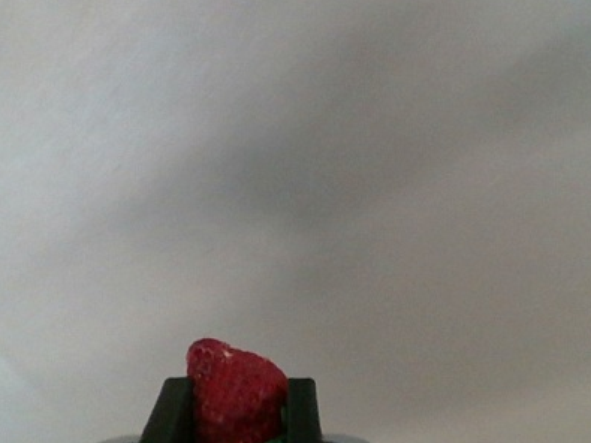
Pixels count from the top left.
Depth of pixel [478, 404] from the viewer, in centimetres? 33.4 centimetres.
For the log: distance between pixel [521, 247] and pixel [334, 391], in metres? 0.145 metres.
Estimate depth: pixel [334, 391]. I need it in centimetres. 35.5 centimetres.
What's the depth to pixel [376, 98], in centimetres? 25.8 centimetres.
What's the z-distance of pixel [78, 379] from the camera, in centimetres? 40.8 centimetres.
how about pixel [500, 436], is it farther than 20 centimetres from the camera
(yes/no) Yes.
